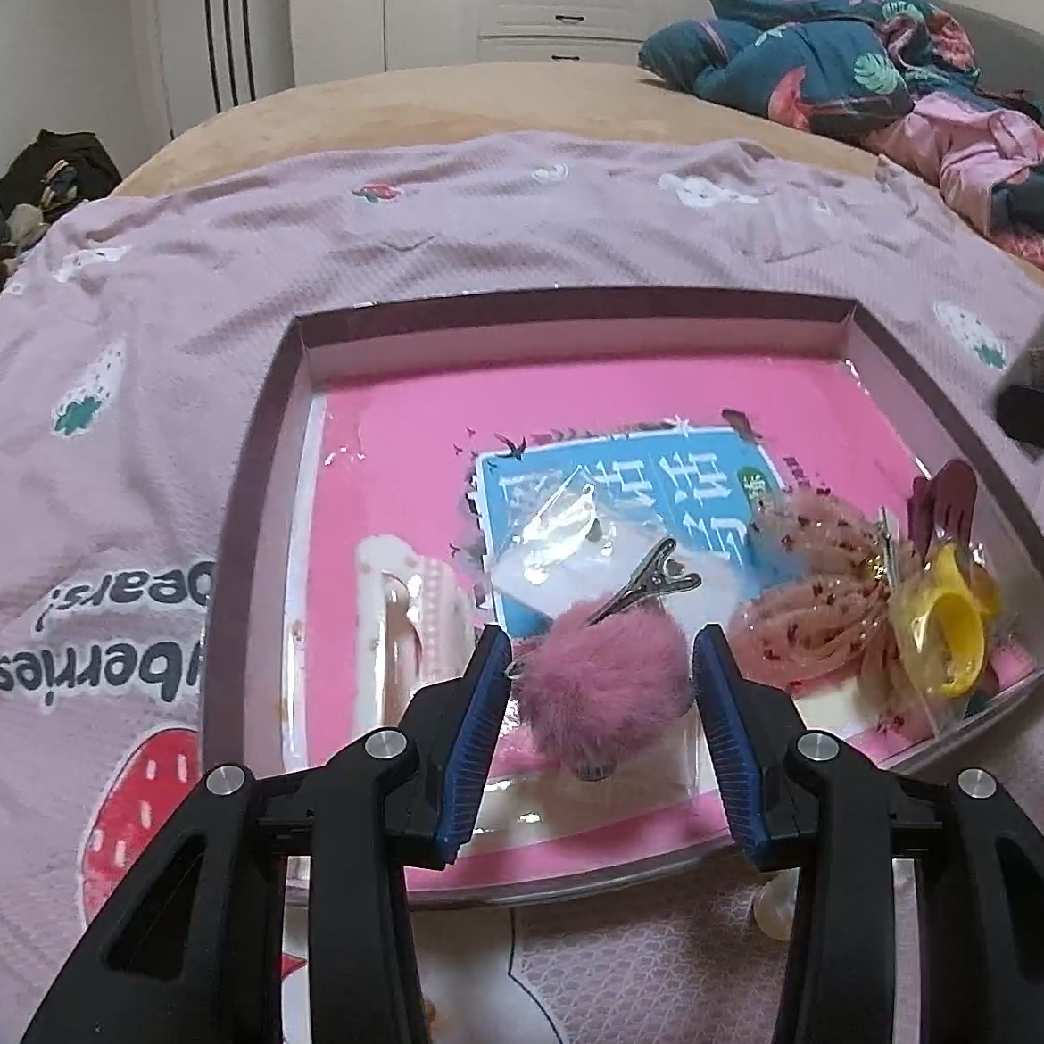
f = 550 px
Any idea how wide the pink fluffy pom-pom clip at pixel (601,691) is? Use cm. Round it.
4
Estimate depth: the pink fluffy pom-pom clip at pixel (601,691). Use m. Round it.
0.10
